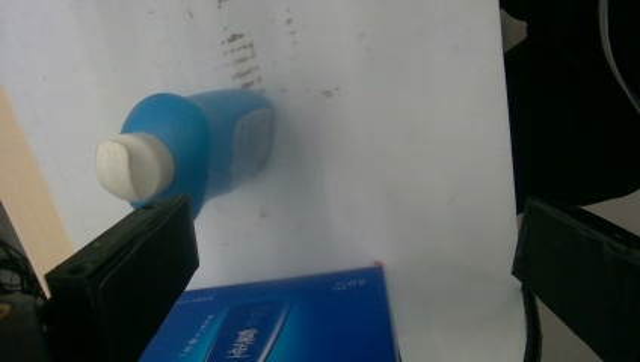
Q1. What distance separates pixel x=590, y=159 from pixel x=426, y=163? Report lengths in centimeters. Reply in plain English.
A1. In the real scene, pixel x=590, y=159 and pixel x=426, y=163 are separated by 23.3 centimeters, point to point.

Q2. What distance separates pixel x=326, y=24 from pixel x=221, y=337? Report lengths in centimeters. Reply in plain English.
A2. In the real scene, pixel x=326, y=24 and pixel x=221, y=337 are separated by 29.9 centimeters, point to point.

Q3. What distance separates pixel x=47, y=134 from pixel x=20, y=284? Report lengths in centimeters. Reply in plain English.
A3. In the real scene, pixel x=47, y=134 and pixel x=20, y=284 are separated by 134.9 centimeters, point to point.

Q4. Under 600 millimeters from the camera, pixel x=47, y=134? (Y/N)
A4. Y

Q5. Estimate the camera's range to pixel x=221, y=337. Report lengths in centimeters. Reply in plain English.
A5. Along the camera's viewing axis, pixel x=221, y=337 is 29.0 centimeters out.

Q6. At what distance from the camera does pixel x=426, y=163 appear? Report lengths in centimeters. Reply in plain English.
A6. The depth of pixel x=426, y=163 is 32.4 centimeters.

